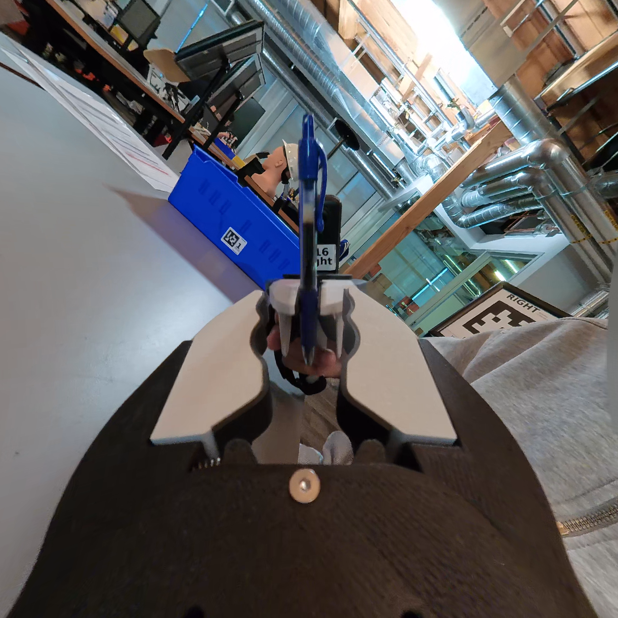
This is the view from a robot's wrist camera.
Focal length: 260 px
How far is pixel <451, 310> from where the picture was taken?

It's roughly 4.241 m from the lens.

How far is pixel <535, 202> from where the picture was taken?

It's roughly 2.636 m from the lens.

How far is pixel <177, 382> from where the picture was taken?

It's roughly 0.076 m from the lens.

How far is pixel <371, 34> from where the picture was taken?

It's roughly 3.260 m from the lens.

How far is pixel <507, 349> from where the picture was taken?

It's roughly 0.330 m from the lens.

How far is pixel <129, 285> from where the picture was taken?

It's roughly 0.223 m from the lens.

